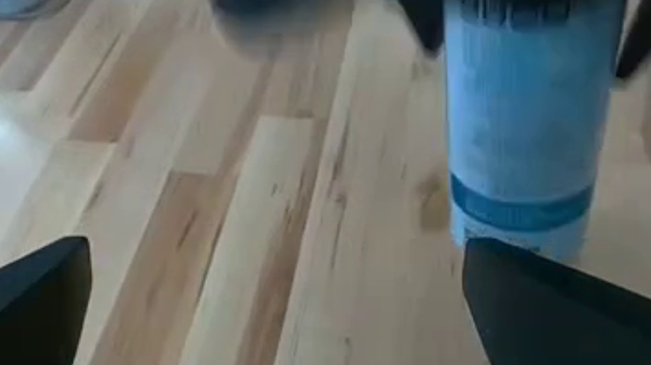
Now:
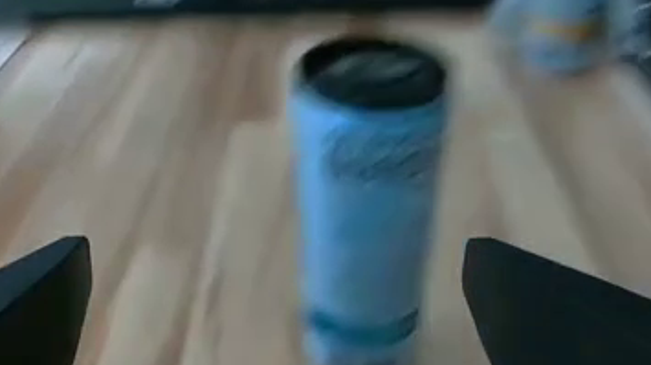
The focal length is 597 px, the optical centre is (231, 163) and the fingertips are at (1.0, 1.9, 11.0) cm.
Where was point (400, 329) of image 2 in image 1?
[567, 209]
